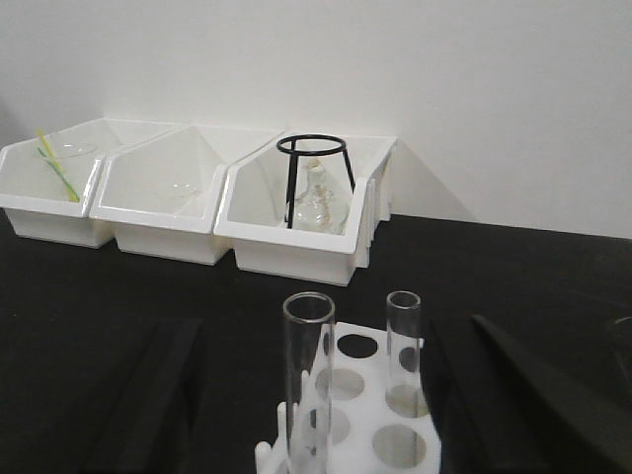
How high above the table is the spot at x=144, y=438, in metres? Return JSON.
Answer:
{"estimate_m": 0.213}
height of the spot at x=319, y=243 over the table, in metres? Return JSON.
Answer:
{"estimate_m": 0.057}
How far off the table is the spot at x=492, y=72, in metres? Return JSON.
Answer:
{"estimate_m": 0.193}
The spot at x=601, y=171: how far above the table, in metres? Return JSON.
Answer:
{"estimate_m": 0.083}
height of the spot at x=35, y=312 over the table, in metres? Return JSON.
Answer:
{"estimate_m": 0.000}
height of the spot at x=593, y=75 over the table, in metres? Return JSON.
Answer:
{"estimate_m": 0.193}
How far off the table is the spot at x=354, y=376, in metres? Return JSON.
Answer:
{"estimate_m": 0.094}
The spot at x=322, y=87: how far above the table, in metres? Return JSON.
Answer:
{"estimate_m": 0.169}
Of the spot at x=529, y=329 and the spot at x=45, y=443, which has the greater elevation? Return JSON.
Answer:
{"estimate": "spot at x=45, y=443"}
